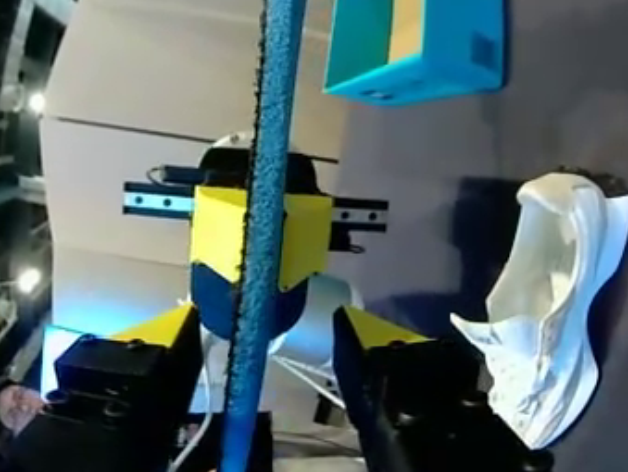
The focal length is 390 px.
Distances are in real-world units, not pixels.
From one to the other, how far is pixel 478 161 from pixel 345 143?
527 millimetres

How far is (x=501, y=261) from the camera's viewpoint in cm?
45.8

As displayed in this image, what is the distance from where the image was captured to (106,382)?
8.6 centimetres

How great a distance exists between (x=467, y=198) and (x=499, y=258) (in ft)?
0.36

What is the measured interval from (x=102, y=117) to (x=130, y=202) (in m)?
1.62

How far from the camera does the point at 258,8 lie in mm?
1666

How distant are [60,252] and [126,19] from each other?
4.304 ft

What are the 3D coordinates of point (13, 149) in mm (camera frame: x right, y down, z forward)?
(-4926, -1229, 4929)

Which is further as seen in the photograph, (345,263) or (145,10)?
(145,10)

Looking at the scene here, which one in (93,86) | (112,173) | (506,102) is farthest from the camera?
(112,173)

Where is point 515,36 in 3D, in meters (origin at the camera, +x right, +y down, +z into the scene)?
(0.280, -0.249, 0.422)

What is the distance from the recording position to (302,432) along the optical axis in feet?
4.20

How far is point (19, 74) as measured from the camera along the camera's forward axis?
14.558 ft

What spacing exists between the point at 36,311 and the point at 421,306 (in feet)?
25.24

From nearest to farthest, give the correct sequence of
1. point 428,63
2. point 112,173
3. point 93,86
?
point 428,63 < point 93,86 < point 112,173

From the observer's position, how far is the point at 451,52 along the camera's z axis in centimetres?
42.0

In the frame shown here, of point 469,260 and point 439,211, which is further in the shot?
point 439,211

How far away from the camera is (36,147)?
515.7cm

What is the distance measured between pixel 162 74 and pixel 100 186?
611mm

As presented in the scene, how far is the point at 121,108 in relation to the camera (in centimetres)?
151.0

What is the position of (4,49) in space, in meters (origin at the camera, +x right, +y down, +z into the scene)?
(-4.484, -2.531, 3.844)

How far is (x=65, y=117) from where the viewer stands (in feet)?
4.65

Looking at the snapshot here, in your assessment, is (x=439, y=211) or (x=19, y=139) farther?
(x=19, y=139)
